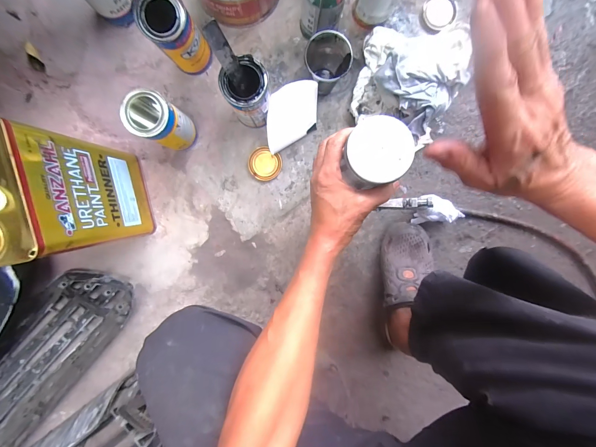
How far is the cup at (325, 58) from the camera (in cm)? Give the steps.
Endpoints: (326, 29), (326, 95)
Real span ≈ 11.7 cm
Apparent span = 95 - 29 = 66 px
Focal length ≈ 270 px
Depth = focal length · real span / apparent span = 270 · 11.7 / 66 = 47.9 cm
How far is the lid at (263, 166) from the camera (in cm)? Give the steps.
Endpoints: (265, 146), (265, 182)
Real span ≈ 7.1 cm
Apparent span = 182 - 146 = 36 px
Depth = focal length · real span / apparent span = 270 · 7.1 / 36 = 53.2 cm
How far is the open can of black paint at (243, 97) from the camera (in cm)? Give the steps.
Endpoints: (246, 54), (246, 126)
Real span ≈ 12.5 cm
Apparent span = 126 - 54 = 72 px
Depth = focal length · real span / apparent span = 270 · 12.5 / 72 = 46.9 cm
